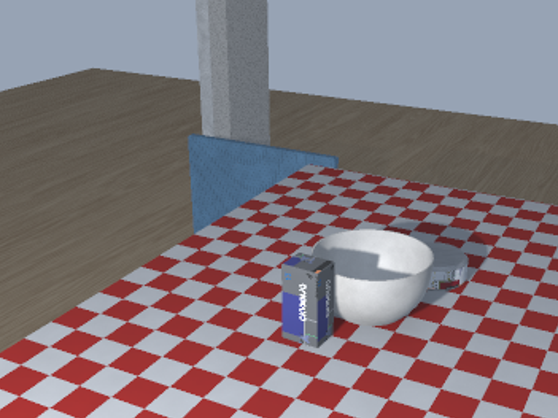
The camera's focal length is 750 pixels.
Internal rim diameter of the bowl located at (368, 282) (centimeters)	14
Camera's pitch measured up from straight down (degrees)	68
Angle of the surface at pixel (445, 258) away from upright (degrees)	89
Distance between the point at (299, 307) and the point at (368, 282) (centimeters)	8
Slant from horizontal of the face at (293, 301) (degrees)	90
